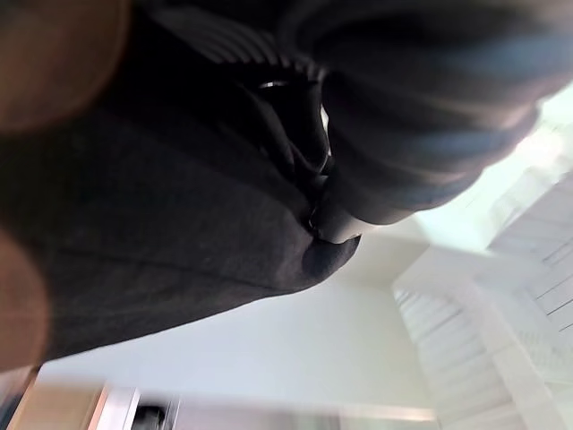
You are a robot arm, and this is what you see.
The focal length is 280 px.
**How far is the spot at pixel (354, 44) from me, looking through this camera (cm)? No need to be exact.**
Looks like 8cm.

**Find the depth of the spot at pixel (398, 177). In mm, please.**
The camera is 108mm from the spot at pixel (398, 177).

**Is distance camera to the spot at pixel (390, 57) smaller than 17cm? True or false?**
True.

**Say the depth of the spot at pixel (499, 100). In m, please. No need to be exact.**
Depth: 0.08m.

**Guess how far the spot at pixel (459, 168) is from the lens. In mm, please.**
101mm, roughly.

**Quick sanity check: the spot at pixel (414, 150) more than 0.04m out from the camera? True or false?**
True.

